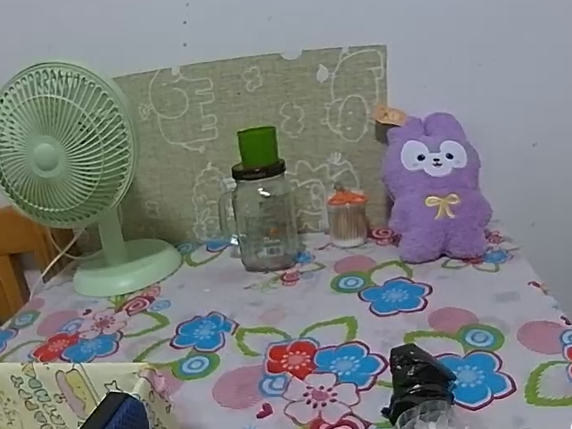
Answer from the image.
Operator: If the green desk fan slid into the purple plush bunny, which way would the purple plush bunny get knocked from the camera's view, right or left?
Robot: Right
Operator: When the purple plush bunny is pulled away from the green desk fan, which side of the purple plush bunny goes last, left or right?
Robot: Left
